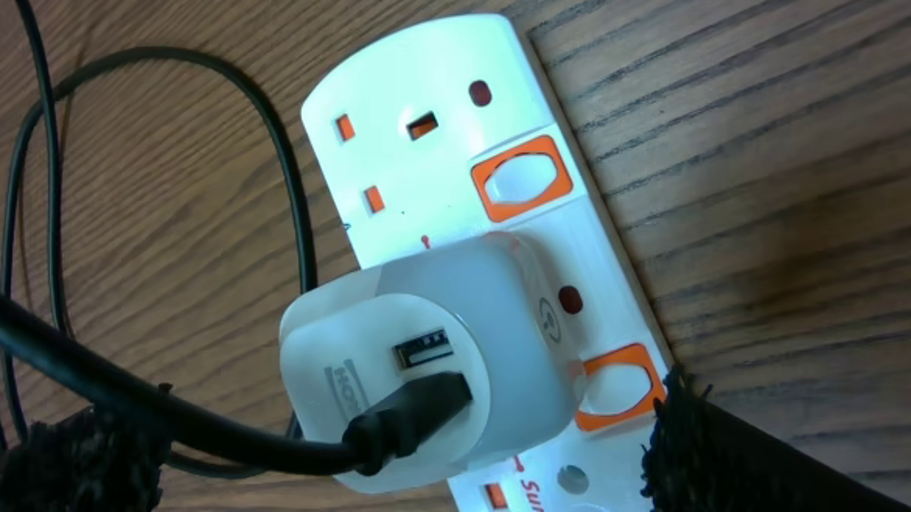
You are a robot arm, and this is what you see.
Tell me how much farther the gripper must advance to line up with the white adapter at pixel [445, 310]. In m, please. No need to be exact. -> 0.01
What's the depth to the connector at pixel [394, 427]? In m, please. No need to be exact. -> 0.08
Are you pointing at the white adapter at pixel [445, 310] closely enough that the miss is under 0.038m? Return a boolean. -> True
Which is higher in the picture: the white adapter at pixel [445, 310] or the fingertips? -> The white adapter at pixel [445, 310]
